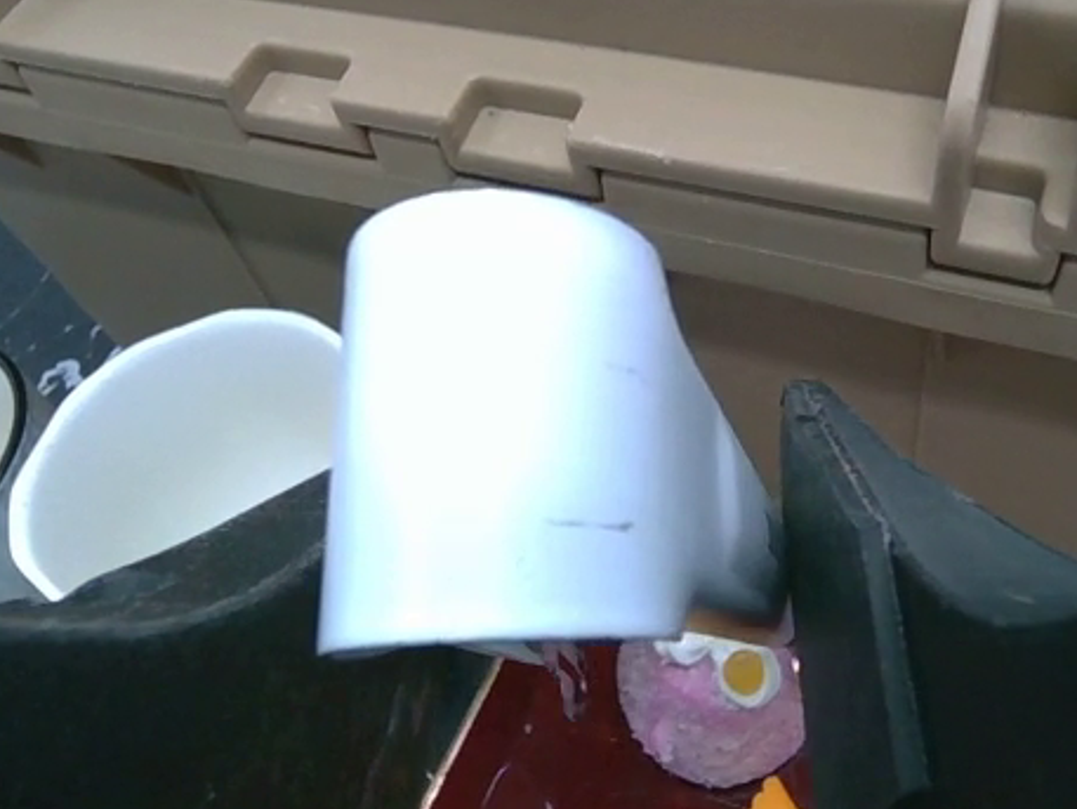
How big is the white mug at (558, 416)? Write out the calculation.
True size ~ 3.5 cm
Edges: (550, 641), (566, 200)
Size in pixels = sqrt((566 - 550)**2 + (641 - 200)**2) = 441 px
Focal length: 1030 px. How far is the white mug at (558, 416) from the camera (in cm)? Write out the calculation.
Depth = focal length * true size / size in pixels = 1030 * 3.5 / 441 = 8.2 cm
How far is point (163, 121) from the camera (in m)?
0.213
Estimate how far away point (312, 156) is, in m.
0.205
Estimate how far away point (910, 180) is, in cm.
15.9
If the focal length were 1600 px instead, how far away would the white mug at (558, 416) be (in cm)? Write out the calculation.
Depth = focal length * true size / size in pixels = 1600 * 3.5 / 441 = 12.7 cm
